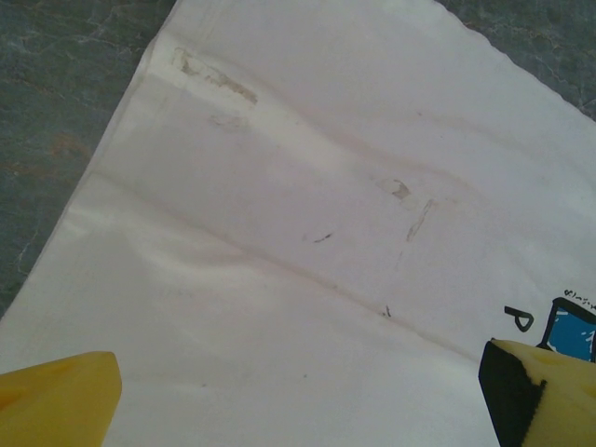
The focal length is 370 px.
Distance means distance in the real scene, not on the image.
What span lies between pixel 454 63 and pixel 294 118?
12.8 cm

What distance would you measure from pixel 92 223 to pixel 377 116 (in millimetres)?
176

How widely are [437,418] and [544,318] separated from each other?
4.46 inches

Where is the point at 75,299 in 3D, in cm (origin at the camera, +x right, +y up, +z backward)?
(-10.7, -3.7, -17.8)

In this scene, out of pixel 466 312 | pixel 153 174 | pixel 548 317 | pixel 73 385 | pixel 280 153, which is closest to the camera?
pixel 73 385

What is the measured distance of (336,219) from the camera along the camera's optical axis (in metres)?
0.22

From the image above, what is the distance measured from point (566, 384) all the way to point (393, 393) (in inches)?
7.08

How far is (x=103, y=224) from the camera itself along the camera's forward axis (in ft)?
0.60

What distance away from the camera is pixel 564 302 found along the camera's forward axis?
0.907ft

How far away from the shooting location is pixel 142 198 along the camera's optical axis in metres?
0.19

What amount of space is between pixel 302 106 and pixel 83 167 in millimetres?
123

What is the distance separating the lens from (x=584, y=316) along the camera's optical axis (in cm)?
28.2

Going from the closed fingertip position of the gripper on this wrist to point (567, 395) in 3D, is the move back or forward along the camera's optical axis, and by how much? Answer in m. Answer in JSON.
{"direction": "back", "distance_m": 0.029}

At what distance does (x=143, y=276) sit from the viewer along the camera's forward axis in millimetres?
188

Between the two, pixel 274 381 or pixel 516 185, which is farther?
pixel 516 185

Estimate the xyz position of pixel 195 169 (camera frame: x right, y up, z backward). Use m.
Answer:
(-0.053, 0.030, -0.197)

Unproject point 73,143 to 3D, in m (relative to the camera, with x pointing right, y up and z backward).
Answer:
(-0.109, 0.040, -0.180)

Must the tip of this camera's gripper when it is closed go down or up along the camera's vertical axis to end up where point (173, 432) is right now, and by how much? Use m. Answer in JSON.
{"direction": "down", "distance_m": 0.074}

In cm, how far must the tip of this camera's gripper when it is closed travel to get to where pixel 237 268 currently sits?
11.4

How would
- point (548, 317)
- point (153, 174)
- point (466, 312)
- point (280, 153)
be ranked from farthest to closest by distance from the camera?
point (548, 317) → point (466, 312) → point (280, 153) → point (153, 174)

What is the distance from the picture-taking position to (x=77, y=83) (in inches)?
7.14

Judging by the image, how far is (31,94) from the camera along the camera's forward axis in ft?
0.57

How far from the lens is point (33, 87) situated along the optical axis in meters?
0.17

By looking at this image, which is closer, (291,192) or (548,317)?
(291,192)

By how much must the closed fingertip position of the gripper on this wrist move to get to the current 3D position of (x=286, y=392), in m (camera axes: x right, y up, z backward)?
(-0.005, -0.061, -0.115)

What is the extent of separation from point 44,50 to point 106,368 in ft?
0.55

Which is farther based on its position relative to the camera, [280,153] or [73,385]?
[280,153]
